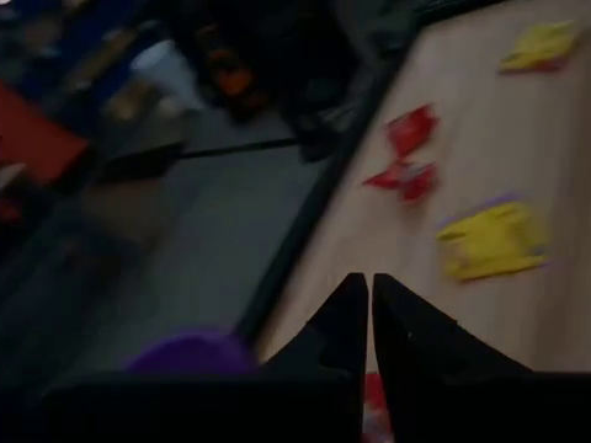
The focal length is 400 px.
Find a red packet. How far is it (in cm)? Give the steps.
Location: (409, 129)
Opposite edges: (391, 142), (436, 119)
Size in pixels = sqrt((436 - 391)**2 + (142 - 119)**2) = 51 px
Actual size ~ 5.8 cm
Distance = focal length * actual size / size in pixels = 400 * 5.8 / 51 = 45.5 cm
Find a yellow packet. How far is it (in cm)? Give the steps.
Location: (491, 240)
Opposite edges: (444, 250), (538, 227)
Size in pixels = sqrt((538 - 444)**2 + (250 - 227)**2) = 97 px
Actual size ~ 7.8 cm
Distance = focal length * actual size / size in pixels = 400 * 7.8 / 97 = 32.2 cm
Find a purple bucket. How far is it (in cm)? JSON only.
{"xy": [202, 352], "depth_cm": 26.1}
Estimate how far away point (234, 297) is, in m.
1.810
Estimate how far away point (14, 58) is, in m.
3.452
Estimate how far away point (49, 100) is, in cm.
362.1
